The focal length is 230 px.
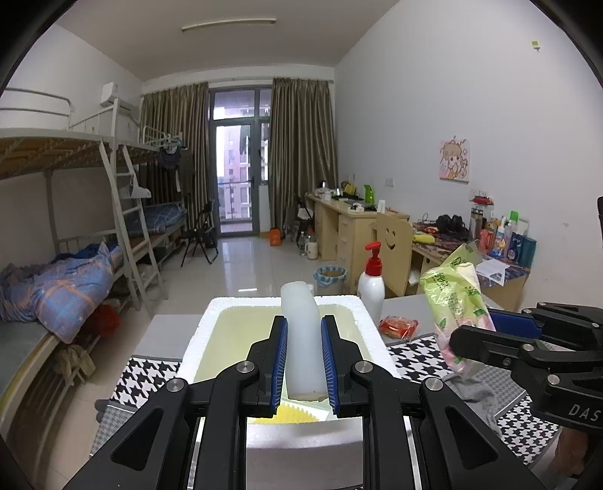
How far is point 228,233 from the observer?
146.29 inches

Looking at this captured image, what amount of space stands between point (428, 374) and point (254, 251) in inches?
115.60

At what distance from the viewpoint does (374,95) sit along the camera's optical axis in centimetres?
201.8

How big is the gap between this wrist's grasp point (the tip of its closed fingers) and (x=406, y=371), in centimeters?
30.2

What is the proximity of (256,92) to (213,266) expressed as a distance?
2.875 metres

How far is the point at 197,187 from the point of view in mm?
3211

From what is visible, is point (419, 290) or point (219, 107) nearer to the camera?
point (419, 290)

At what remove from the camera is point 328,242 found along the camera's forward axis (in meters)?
2.621

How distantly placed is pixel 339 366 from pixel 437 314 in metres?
0.076

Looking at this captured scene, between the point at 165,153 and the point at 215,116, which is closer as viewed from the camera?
the point at 165,153

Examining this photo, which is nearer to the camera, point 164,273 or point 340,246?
point 340,246

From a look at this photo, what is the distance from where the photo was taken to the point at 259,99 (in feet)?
10.037

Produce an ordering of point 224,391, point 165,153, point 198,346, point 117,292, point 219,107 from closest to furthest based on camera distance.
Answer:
point 224,391
point 198,346
point 117,292
point 165,153
point 219,107

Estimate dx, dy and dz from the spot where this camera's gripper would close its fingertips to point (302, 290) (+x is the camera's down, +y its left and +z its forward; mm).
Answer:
(-18, 0, 10)

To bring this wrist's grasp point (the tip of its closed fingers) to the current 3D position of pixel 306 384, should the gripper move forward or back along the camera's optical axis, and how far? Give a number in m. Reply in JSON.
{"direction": "back", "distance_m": 0.031}

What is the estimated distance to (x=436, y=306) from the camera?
0.119m

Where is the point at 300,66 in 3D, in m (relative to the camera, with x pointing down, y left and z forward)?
(-3.248, 0.041, 2.851)

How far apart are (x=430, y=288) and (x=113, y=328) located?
72.62 inches

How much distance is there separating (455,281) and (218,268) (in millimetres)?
2672

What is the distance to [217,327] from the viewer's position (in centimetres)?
21.2

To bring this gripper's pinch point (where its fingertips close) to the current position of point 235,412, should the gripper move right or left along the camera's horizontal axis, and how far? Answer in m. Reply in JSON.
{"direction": "left", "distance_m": 0.020}

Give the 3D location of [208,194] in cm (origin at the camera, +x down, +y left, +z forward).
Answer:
(-107.6, 149.1, 337.5)

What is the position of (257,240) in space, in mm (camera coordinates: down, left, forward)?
(-331, 702, 3566)

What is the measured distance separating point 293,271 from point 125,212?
5.775 ft

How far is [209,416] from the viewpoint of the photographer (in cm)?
5.3

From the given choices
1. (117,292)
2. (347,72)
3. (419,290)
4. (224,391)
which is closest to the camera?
(224,391)

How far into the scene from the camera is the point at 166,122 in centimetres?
273.3
